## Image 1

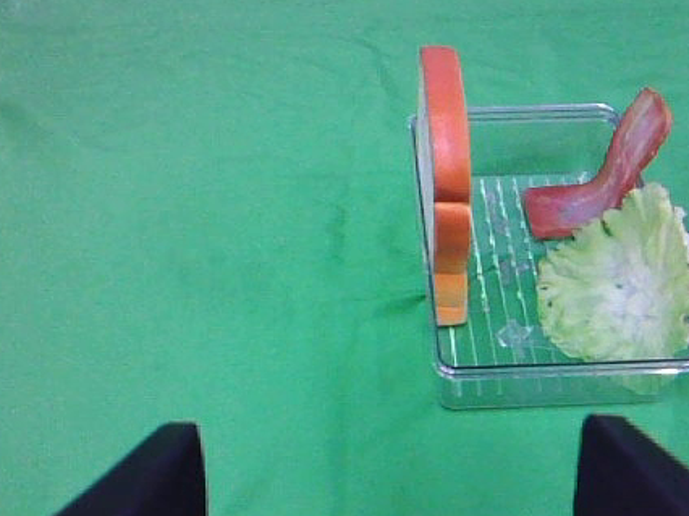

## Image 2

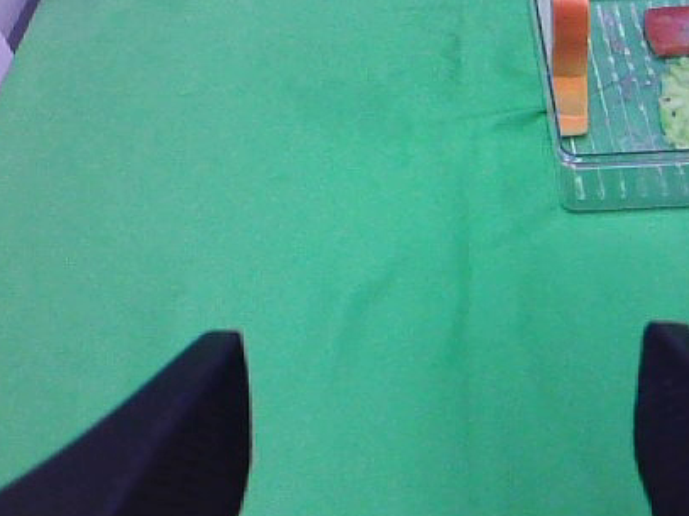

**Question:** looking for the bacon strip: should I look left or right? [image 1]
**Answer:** right

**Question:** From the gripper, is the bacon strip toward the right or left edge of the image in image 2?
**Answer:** right

